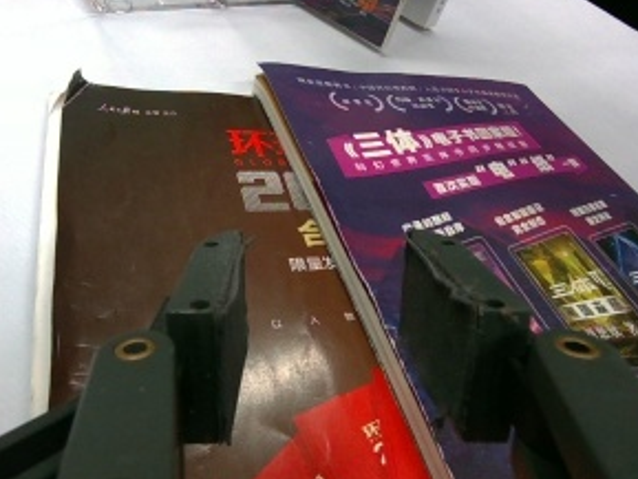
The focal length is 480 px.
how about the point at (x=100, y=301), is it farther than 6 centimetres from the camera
yes
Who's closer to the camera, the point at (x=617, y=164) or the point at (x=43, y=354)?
the point at (x=43, y=354)
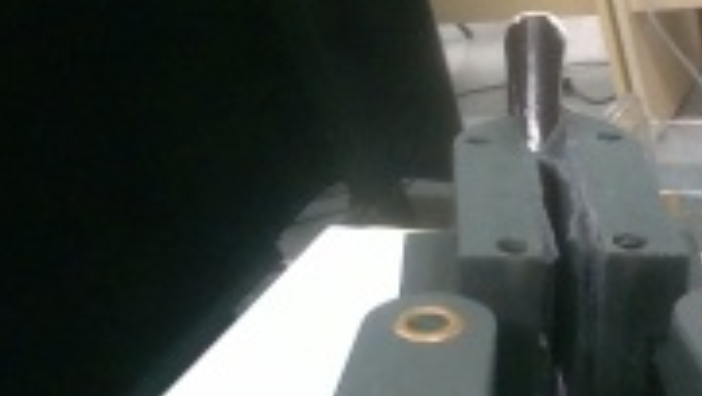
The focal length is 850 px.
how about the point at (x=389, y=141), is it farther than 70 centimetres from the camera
yes
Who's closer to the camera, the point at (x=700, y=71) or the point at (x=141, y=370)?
the point at (x=141, y=370)
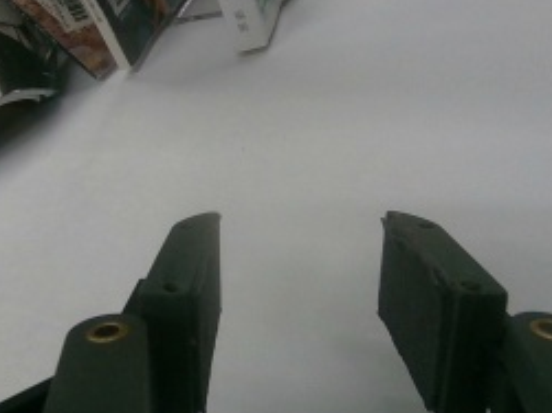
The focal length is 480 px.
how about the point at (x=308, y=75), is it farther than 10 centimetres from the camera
yes
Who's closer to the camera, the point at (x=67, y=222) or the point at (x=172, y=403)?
the point at (x=172, y=403)
